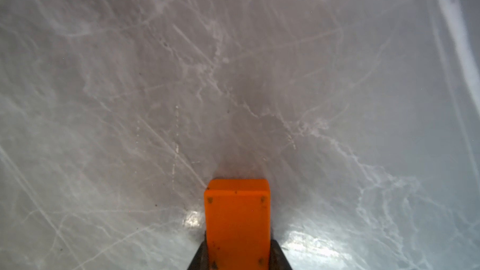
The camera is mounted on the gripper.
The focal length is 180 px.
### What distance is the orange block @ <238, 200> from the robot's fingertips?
Something like 0.036 m.

